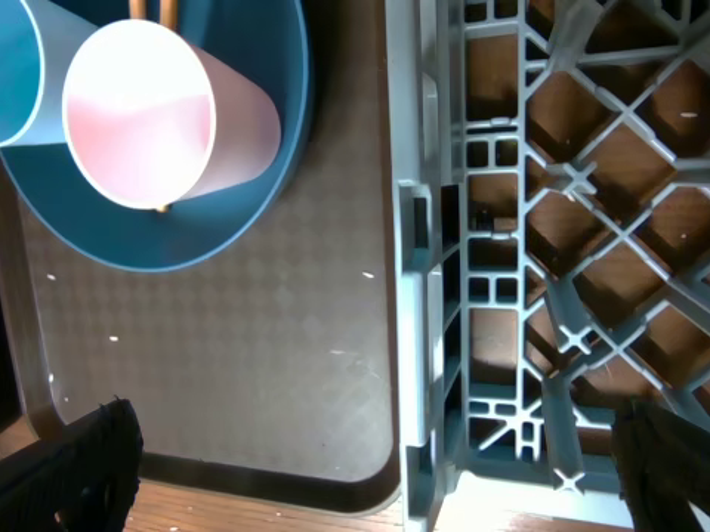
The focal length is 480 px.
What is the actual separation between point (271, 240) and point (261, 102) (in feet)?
0.268

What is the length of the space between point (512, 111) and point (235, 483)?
0.946 feet

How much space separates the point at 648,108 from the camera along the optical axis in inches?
8.56

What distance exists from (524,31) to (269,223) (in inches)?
6.60

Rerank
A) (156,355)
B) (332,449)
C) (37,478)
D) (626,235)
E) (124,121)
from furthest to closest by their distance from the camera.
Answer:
1. (156,355)
2. (332,449)
3. (124,121)
4. (626,235)
5. (37,478)

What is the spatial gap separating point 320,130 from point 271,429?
0.191 m

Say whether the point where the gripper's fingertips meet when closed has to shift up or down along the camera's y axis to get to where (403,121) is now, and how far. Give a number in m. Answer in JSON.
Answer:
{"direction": "up", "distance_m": 0.081}

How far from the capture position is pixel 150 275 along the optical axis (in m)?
0.322

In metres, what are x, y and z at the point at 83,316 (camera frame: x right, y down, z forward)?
(-0.195, 0.037, 0.348)

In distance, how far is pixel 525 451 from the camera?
24.9 cm

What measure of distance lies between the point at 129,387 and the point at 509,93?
315 millimetres

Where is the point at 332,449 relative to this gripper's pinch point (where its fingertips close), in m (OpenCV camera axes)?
(-0.016, 0.081, 0.207)

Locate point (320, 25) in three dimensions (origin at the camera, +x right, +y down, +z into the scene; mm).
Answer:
(-19, -129, 256)

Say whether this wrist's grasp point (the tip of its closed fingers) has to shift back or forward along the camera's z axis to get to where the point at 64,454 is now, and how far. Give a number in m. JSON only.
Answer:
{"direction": "back", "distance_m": 0.018}

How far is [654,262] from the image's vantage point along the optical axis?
0.702ft

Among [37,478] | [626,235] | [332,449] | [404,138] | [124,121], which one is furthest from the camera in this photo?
[332,449]

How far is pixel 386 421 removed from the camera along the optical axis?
0.286m

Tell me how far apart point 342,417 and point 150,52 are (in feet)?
0.724

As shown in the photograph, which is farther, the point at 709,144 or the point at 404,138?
the point at 709,144

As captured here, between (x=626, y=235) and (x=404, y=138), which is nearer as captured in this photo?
(x=404, y=138)

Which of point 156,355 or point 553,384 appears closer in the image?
point 553,384

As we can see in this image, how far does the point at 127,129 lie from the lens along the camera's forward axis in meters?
0.228

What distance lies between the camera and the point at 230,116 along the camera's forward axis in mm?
200

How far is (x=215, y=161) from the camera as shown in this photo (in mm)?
199

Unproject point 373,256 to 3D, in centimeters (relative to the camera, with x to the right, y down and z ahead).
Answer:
(1.1, -0.5, 26.9)

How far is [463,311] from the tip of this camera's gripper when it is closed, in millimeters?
160

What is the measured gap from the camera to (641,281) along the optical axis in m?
0.228
